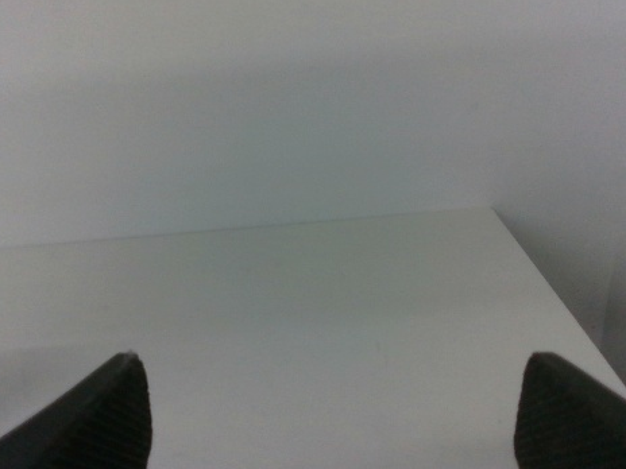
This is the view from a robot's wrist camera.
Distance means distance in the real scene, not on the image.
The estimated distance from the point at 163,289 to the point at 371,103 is 273 millimeters.
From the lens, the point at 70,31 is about 565 millimeters away.
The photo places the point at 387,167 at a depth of 645 millimeters.
